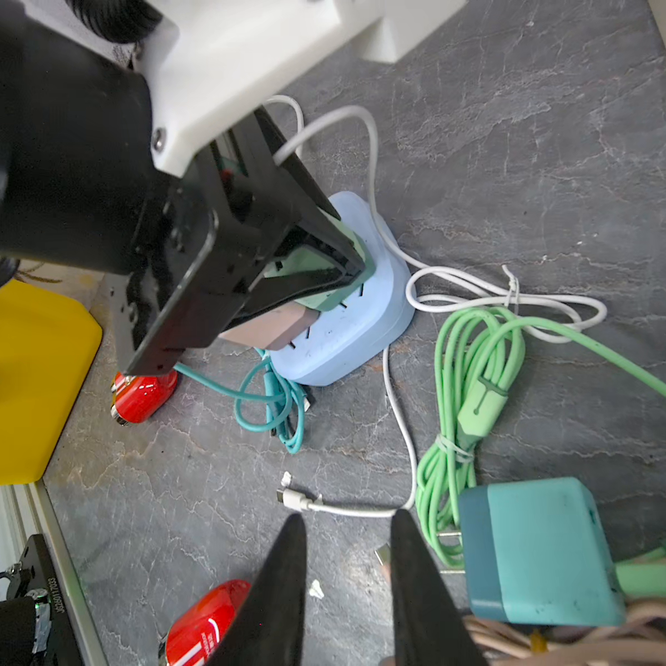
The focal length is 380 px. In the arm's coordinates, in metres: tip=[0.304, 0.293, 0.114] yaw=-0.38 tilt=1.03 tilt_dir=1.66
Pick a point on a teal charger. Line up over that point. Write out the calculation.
Teal charger: pixel (539, 547)
Spot straight below the gripper: (450, 522)
Error right in the picture ≈ 0.030 m
Error up in the picture ≈ -0.005 m
Picture right, in the arm's axes = (cos(yaw), sin(yaw)) = (cos(-0.38), sin(-0.38)) = (0.929, -0.371)
Picture up, in the arm's axes = (-sin(yaw), cos(yaw)) = (0.371, 0.929)
Move = error right · picture right + error up · picture up = 0.030 · (0.929, -0.371) + (-0.005) · (0.371, 0.929) = (0.026, -0.016) m
Target = tip + move = (0.304, 0.293) + (0.026, -0.016) = (0.330, 0.277) m
Length of the move = √(0.026² + (-0.016)²) = 0.031 m
Lined up before moving (within 0.02 m)? 0.031 ≥ 0.02, so no
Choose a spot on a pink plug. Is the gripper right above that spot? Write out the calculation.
Pink plug: pixel (268, 331)
Spot straight below the gripper: (450, 522)
Error right in the picture ≈ -0.077 m
Error up in the picture ≈ 0.083 m
Picture right, in the arm's axes = (cos(yaw), sin(yaw)) = (cos(-0.38), sin(-0.38)) = (0.929, -0.371)
Picture up, in the arm's axes = (-sin(yaw), cos(yaw)) = (0.371, 0.929)
Move = error right · picture right + error up · picture up = -0.077 · (0.929, -0.371) + 0.083 · (0.371, 0.929) = (-0.041, 0.106) m
Target = tip + move = (0.304, 0.293) + (-0.041, 0.106) = (0.263, 0.399) m
Length of the move = √((-0.041)² + 0.106²) = 0.114 m
Lined up (within 0.02 m)? 0.114 ≥ 0.02, so no
